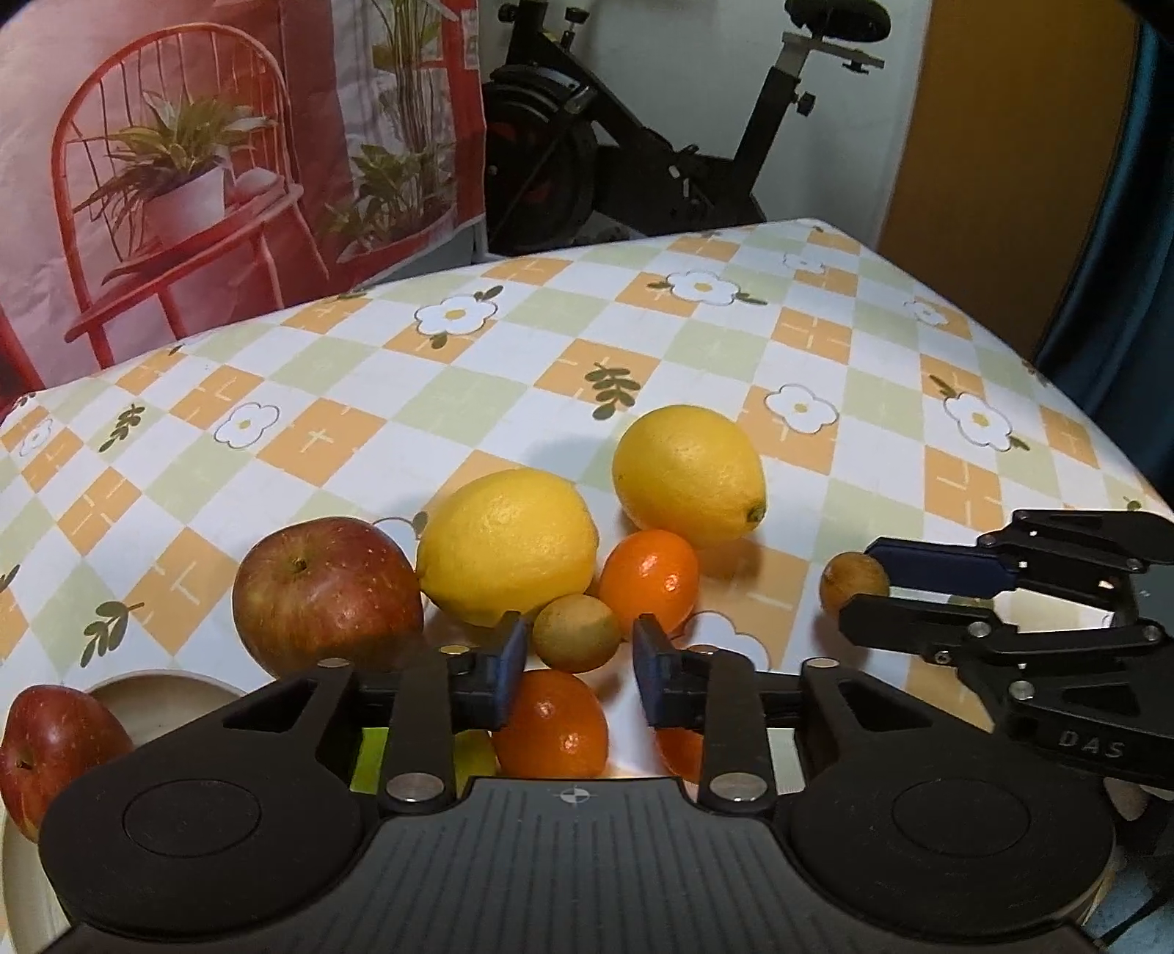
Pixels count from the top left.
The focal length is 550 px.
1. From the camera, how far is the larger red apple?
Around 152 millimeters.
2. How wide is the small greenish fruit, so I know how far to open the claw?
Around 27 millimeters.
3. Work out how far the lemon is from the camera's viewpoint.
Around 176 millimeters.
4. Distance of the orange from the lens?
Around 186 millimeters.
